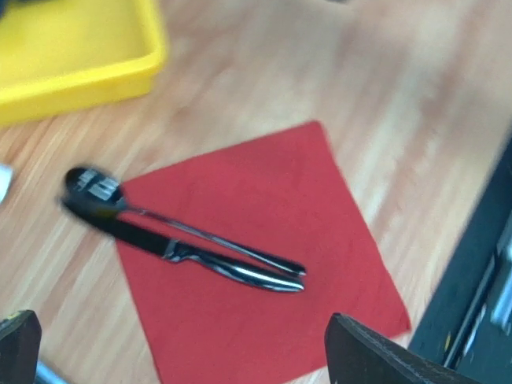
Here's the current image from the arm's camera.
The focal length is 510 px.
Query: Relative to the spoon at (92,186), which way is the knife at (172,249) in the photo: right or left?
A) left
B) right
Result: B)
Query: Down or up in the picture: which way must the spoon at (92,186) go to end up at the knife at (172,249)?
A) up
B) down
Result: B)
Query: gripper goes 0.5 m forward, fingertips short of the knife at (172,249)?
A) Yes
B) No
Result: B)
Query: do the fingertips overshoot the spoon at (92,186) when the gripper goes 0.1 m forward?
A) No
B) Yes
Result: A)
